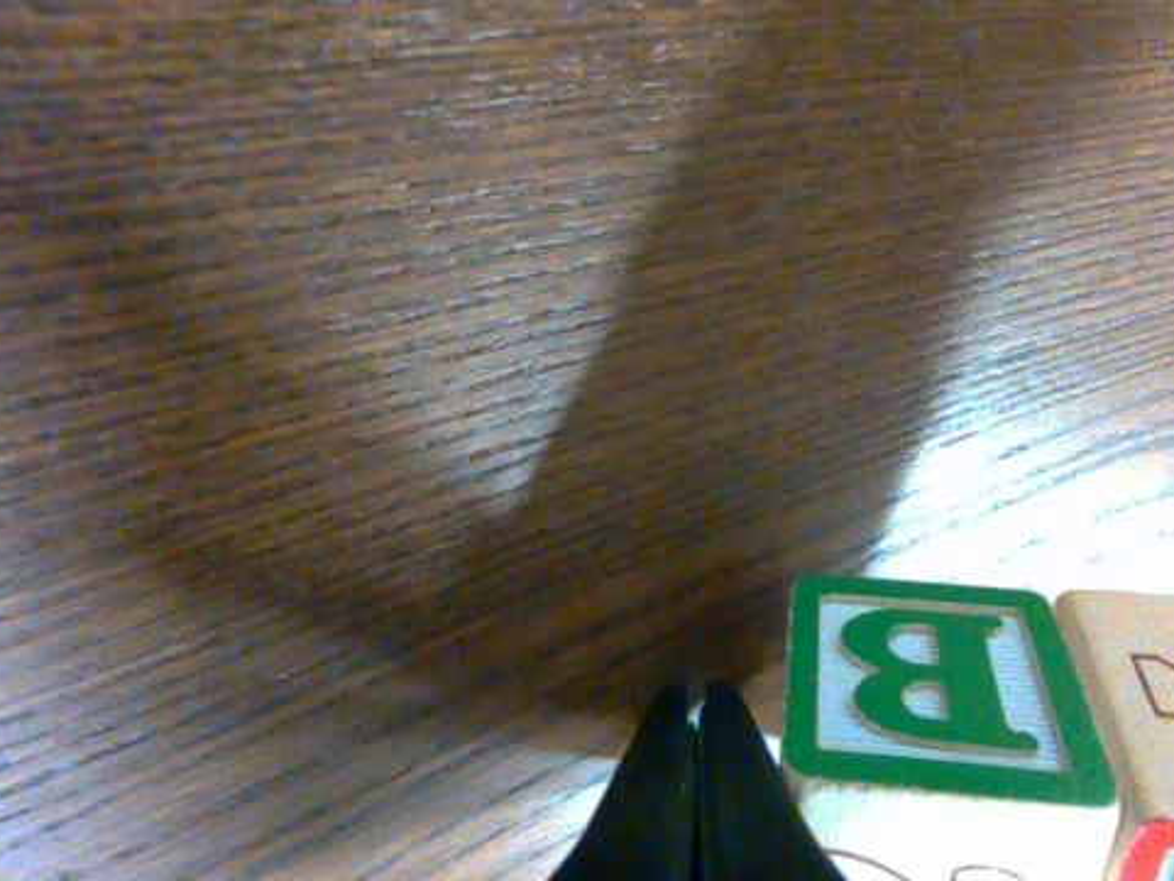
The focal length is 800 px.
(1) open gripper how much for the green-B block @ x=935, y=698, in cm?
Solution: Maybe 2.9 cm.
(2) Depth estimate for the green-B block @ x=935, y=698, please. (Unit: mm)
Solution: Roughly 78 mm from the viewpoint.
